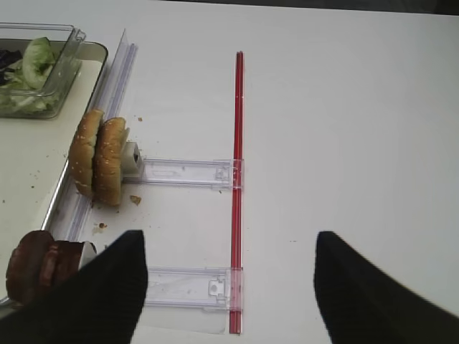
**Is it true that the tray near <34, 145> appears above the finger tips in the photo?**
yes

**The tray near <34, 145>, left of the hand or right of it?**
left

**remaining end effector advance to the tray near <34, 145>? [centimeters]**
30.0

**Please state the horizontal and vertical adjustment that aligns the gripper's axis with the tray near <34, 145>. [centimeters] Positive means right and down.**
[-23.3, 6.3]

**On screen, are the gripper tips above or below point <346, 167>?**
below

